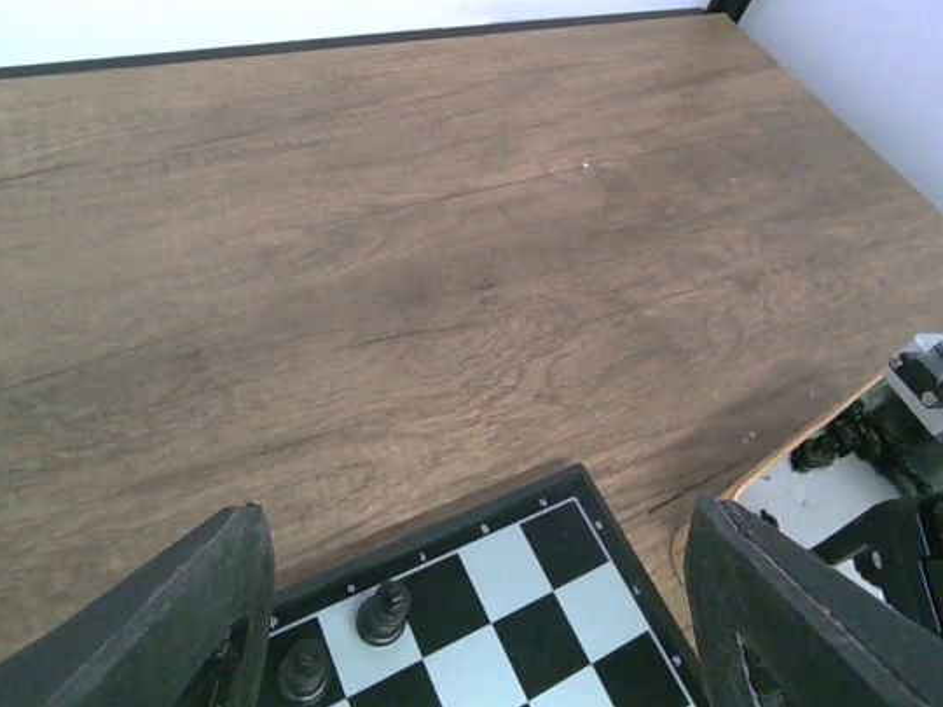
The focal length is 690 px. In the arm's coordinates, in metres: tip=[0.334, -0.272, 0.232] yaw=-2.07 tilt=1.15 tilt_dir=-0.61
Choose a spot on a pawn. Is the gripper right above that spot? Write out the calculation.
Pawn: pixel (383, 617)
Going straight down, the gripper lands: below the picture
Offset right in the picture ≈ 0.009 m
Offset up in the picture ≈ 0.040 m
Picture right, in the arm's axes = (cos(yaw), sin(yaw)) = (cos(-2.07), sin(-2.07)) = (-0.479, -0.878)
Picture up, in the arm's axes = (-sin(yaw), cos(yaw)) = (0.878, -0.479)
Move = offset right × picture right + offset up × picture up = 0.009 × (-0.479, -0.878) + 0.040 × (0.878, -0.479) = (0.031, -0.027) m
Goal = tip + move = (0.334, -0.272) + (0.031, -0.027) = (0.365, -0.299) m
Distance to move = √(0.031² + (-0.027)²) = 0.041 m
Lined up (within 0.02 m)? 0.041 ≥ 0.02, so no
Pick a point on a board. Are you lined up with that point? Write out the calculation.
Board: pixel (536, 611)
Going straight down, the gripper lands: below the picture
Offset right in the picture ≈ 0.074 m
Offset up in the picture ≈ 0.050 m
Picture right, in the arm's axes = (cos(yaw), sin(yaw)) = (cos(-2.07), sin(-2.07)) = (-0.479, -0.878)
Picture up, in the arm's axes = (-sin(yaw), cos(yaw)) = (0.878, -0.479)
Move = offset right × picture right + offset up × picture up = 0.074 × (-0.479, -0.878) + 0.050 × (0.878, -0.479) = (0.008, -0.089) m
Goal = tip + move = (0.334, -0.272) + (0.008, -0.089) = (0.342, -0.361) m
Distance to move = √(0.008² + (-0.089)²) = 0.089 m
Lined up (within 0.02 m)? 0.089 ≥ 0.02, so no
